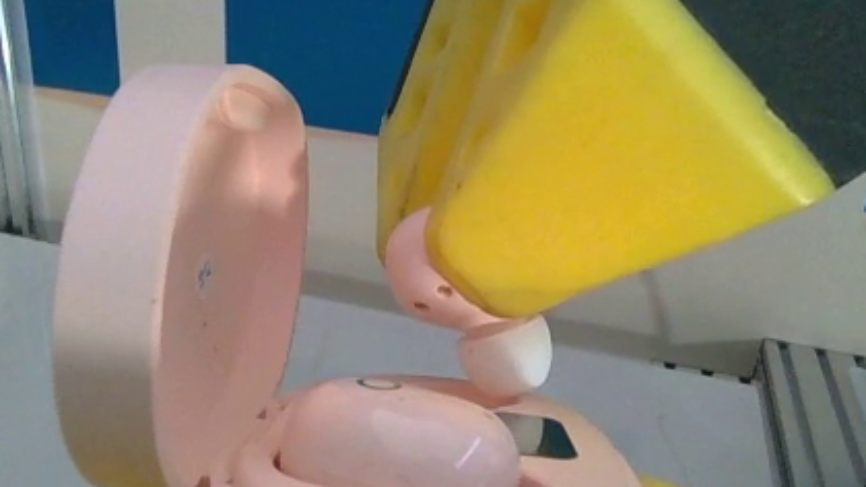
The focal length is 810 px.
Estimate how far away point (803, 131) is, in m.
0.079
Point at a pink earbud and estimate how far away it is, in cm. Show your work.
Location: (429, 450)
Opposite edges: (290, 416), (518, 473)
Size in pixels = sqrt((518 - 290)^2 + (473 - 416)^2) = 235 px
Real size ≈ 2.2 cm
Depth = focal length * real size / size in pixels = 810 * 2.2 / 235 = 7.6 cm
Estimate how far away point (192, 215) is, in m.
0.074
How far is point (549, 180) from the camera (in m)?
0.082
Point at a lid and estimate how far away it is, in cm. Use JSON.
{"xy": [186, 223], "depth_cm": 7.3}
